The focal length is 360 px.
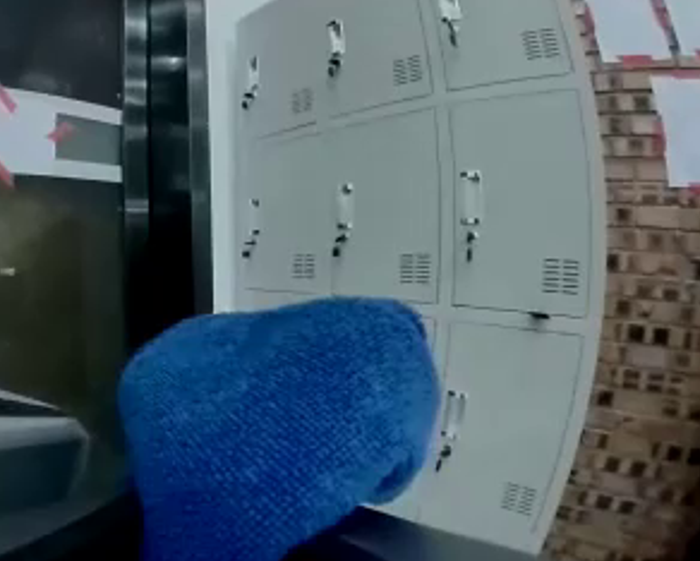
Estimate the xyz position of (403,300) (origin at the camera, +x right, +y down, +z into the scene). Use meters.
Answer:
(0.119, 0.044, 0.843)

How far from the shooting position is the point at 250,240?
1052mm

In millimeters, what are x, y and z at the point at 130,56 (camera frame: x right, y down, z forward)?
(-652, -776, 952)

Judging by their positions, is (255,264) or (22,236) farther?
(255,264)

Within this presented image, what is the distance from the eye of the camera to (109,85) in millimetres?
889

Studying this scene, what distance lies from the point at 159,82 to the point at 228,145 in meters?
0.328

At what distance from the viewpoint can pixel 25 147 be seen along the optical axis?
0.668 metres

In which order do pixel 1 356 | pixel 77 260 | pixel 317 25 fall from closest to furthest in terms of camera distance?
pixel 1 356 < pixel 77 260 < pixel 317 25

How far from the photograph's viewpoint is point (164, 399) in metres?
0.071

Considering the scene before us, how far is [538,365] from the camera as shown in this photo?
2.331ft

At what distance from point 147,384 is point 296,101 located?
102.7cm

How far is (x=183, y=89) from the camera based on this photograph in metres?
0.945

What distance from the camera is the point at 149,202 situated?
3.406ft

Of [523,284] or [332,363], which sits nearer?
[332,363]

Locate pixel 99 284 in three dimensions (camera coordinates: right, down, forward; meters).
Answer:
(-0.722, 0.001, 0.888)

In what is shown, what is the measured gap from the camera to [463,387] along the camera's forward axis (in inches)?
30.60

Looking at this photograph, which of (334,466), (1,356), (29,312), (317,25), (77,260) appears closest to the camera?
(334,466)

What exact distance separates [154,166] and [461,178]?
0.881 metres

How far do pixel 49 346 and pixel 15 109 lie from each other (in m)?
0.682

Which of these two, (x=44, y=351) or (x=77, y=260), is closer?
(x=44, y=351)

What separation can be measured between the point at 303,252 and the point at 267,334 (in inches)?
35.31

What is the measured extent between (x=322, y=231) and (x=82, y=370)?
0.805 m

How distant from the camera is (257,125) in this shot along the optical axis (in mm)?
1025
